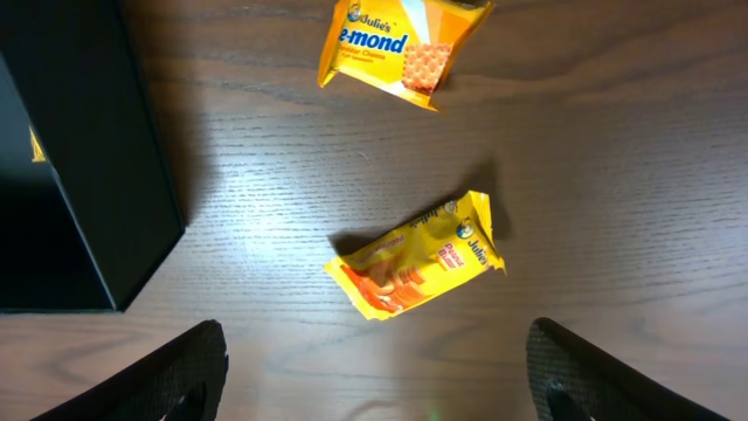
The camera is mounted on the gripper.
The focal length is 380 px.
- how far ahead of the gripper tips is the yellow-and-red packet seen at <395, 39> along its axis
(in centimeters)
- Something like 12.8 cm.
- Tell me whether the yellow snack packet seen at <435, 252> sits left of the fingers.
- No
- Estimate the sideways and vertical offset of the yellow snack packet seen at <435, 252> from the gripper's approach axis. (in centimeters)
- Aligning the claw with the yellow snack packet seen at <435, 252> in the tool frame takes 4.0 cm to the right and 5.3 cm down.
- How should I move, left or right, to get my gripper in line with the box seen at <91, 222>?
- Confirmed: left.
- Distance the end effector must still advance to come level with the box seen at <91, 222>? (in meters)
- 0.082 m in the pointing direction.
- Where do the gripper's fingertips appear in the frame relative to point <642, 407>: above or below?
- In the frame, the gripper's fingertips are above point <642, 407>.
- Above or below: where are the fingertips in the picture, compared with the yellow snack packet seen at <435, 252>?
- The fingertips appear below the yellow snack packet seen at <435, 252> in the picture.
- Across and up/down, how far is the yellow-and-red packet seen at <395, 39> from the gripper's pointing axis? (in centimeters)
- It's 1.1 cm to the right and 7.0 cm up in the gripper's frame.
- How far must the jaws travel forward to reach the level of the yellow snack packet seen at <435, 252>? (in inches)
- 5.3 in forward.
